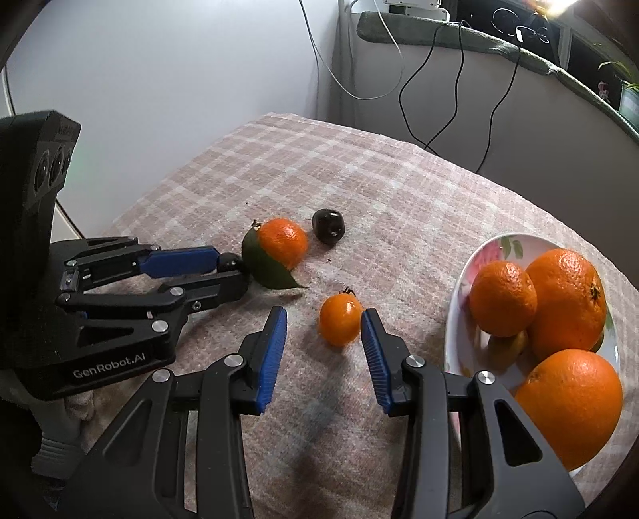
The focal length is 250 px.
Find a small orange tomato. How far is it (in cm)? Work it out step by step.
Location: (340, 319)
Endpoints: (319, 333), (362, 306)
Apparent size = √((362 − 319)² + (333 − 306)²) = 51 px
Actual size ≈ 2.7 cm
Distance from the camera = focal length × actual size / apparent size = 250 × 2.7 / 51 = 13.2 cm
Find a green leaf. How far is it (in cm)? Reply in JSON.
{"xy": [267, 266], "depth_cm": 14.6}
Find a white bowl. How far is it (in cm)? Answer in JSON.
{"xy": [459, 319], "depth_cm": 10.5}
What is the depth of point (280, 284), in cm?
15.1
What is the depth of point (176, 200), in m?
0.223
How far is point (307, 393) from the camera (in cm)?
11.3
